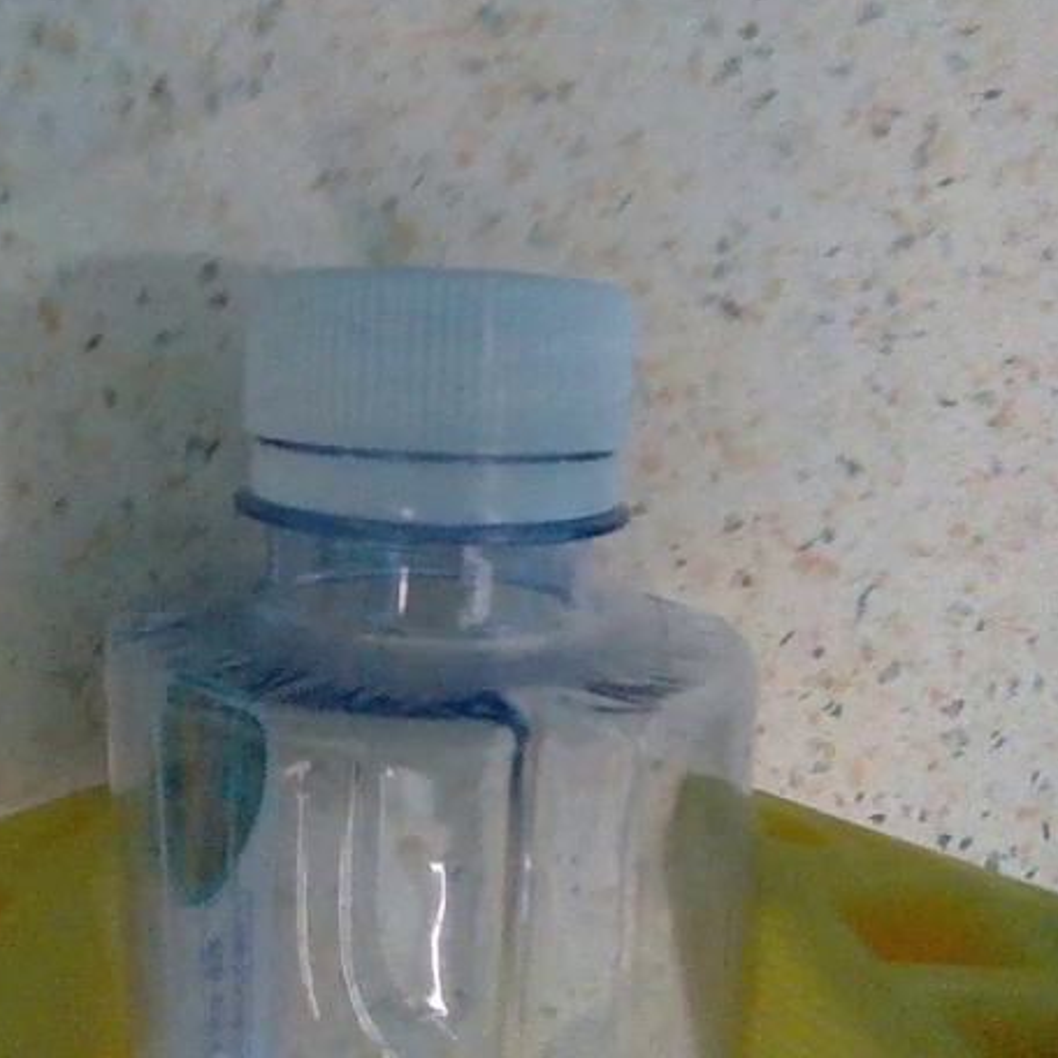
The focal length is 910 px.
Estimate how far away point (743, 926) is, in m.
0.073
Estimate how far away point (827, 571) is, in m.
0.128
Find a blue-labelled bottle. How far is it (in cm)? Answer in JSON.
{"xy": [432, 778], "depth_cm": 7.7}
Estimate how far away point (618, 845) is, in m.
0.084
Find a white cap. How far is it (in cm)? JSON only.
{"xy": [441, 397], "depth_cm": 8.4}
